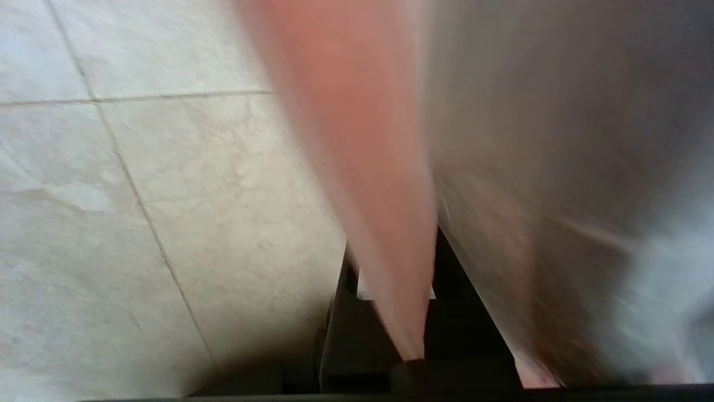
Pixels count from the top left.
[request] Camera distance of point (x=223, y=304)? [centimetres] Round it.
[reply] About 45 centimetres
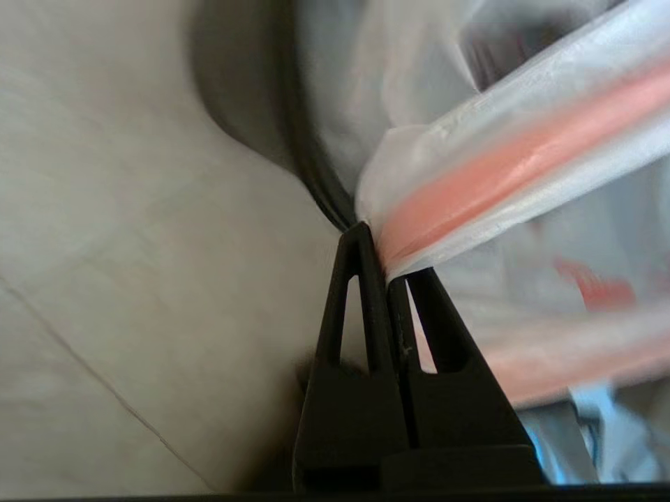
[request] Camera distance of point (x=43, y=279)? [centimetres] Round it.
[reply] About 41 centimetres
